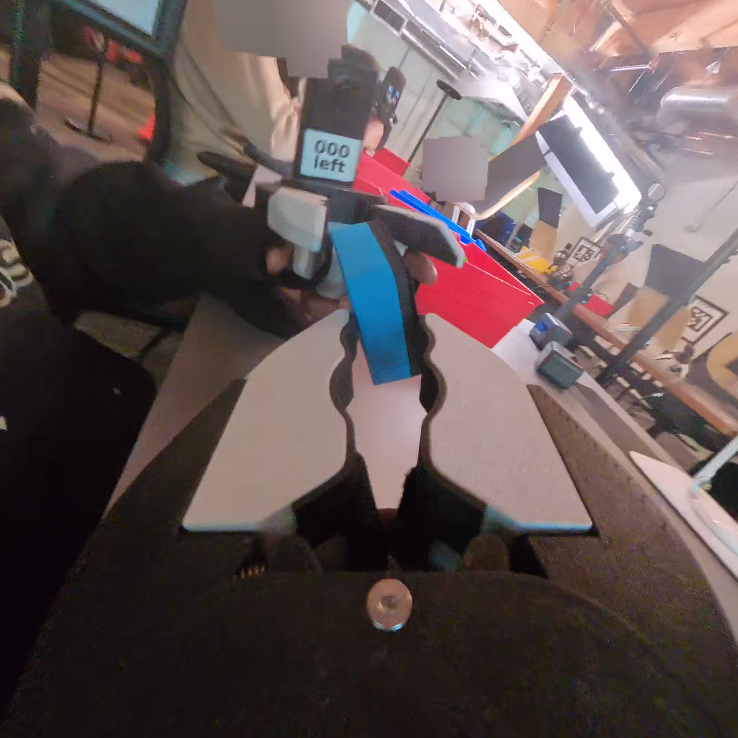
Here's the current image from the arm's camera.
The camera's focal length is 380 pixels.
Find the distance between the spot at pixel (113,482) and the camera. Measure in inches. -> 7.9 in
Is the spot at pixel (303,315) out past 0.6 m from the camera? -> No
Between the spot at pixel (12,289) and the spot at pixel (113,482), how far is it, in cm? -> 13.1 cm
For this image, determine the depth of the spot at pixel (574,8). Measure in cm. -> 382.0 cm
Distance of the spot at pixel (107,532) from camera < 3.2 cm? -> No
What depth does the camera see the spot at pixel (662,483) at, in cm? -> 49.9 cm
